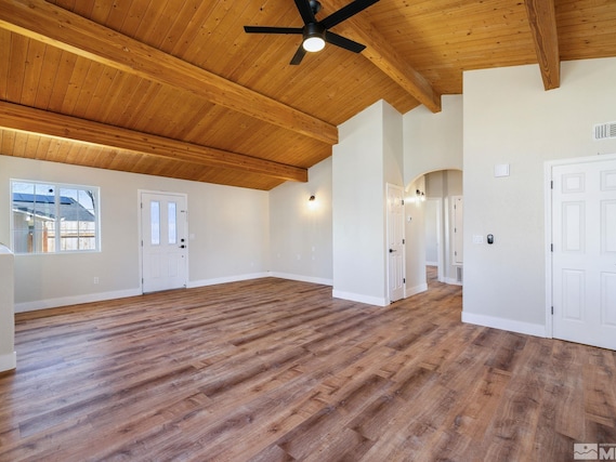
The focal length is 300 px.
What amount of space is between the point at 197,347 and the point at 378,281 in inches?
126

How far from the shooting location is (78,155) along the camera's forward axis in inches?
199

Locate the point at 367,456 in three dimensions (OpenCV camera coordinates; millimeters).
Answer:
(346, 1325, 1785)

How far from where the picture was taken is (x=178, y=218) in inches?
267

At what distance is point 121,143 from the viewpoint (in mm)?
4504

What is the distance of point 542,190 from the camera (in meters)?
3.85

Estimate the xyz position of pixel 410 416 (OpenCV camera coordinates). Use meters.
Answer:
(0.73, 1.32, 2.19)

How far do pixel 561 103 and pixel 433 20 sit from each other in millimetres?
1868

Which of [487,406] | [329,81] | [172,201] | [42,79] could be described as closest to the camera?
[487,406]

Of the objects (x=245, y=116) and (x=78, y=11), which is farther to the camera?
(x=245, y=116)

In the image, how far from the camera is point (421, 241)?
6.70m

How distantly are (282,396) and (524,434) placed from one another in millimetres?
1656

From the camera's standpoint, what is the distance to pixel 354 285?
5680 millimetres

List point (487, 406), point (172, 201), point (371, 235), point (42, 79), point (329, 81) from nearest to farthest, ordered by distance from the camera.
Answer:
point (487, 406) < point (42, 79) < point (329, 81) < point (371, 235) < point (172, 201)

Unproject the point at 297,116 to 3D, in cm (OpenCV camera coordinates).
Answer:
(-19, -195, 509)

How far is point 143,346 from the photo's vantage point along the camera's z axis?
337 centimetres

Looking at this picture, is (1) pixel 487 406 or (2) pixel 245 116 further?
(2) pixel 245 116

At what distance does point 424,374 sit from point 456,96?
454cm

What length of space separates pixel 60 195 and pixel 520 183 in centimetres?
734

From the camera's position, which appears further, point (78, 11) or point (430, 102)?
point (430, 102)

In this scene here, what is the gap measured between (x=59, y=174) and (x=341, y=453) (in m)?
6.23

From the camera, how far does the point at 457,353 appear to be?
330 centimetres

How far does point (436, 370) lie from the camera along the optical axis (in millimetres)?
2883
